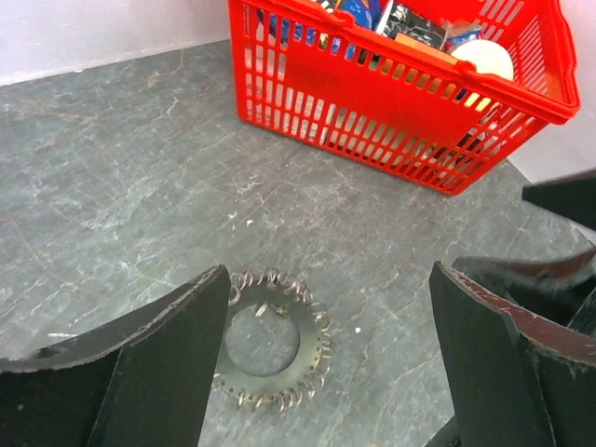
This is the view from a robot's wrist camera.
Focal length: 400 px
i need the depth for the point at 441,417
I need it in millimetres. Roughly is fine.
469
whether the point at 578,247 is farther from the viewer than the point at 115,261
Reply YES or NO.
YES
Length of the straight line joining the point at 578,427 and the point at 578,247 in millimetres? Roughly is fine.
744
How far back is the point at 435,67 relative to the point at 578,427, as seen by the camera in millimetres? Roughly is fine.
379
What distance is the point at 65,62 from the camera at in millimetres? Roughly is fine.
628
